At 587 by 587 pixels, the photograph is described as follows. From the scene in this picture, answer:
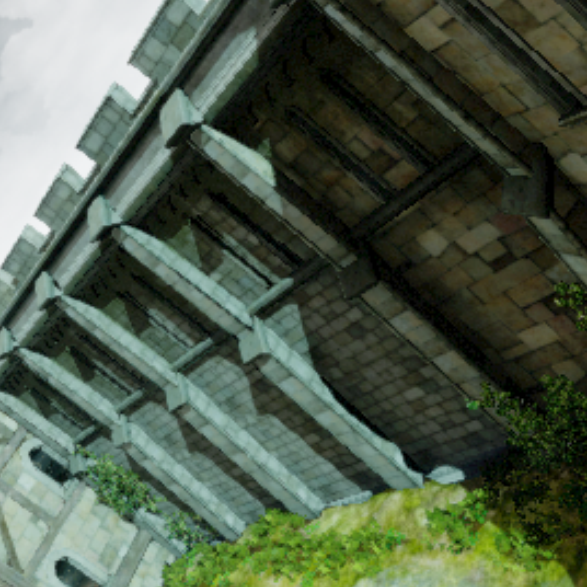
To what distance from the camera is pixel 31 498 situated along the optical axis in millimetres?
22734

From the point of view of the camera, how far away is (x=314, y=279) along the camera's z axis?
14.8m

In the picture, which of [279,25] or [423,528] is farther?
[423,528]

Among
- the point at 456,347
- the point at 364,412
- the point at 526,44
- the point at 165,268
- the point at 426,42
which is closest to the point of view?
the point at 526,44

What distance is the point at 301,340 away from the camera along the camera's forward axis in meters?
16.1

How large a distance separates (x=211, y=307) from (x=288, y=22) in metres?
6.97

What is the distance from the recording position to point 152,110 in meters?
12.9

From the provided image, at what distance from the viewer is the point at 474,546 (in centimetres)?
1479

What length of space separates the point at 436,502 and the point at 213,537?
896 cm

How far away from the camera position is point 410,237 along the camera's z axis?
43.9ft

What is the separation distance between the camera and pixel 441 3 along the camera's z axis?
820cm

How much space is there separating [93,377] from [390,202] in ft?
38.2

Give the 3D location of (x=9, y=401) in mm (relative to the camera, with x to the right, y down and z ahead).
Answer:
(-9800, 3717, 22858)

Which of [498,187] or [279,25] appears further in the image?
[498,187]

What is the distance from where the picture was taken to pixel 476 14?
824cm

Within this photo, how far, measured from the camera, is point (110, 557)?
23610mm

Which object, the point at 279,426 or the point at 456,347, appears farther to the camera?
the point at 279,426

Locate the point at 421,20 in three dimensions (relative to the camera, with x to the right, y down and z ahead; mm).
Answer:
(1466, -3307, 8775)

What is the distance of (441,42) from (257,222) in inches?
242

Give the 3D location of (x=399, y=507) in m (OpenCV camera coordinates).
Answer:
(2.26, 4.86, 16.84)

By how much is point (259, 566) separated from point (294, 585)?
1.80 metres

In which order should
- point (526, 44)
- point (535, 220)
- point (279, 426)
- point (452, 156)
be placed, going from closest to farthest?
point (526, 44) → point (535, 220) → point (452, 156) → point (279, 426)

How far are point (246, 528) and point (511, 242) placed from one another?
13.5m
